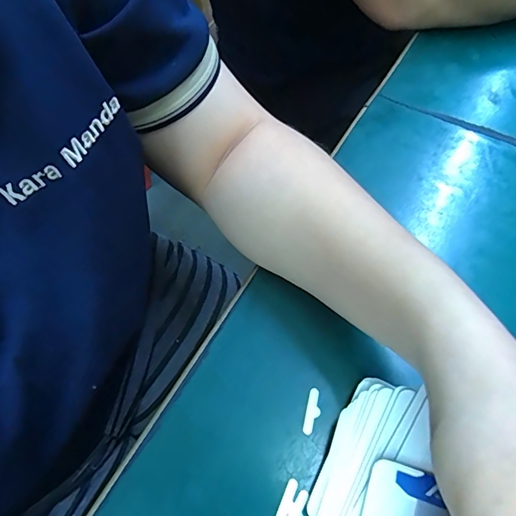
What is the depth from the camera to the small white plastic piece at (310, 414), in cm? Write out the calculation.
Edge pixels: (316, 388), (307, 435)
True size across the line of sight ~ 2.8 cm
Apparent size = sqrt((316 - 307)**2 + (435 - 388)**2) = 48 px
Focal length ~ 420 px
Depth = focal length * true size / apparent size = 420 * 2.8 / 48 = 24.5 cm
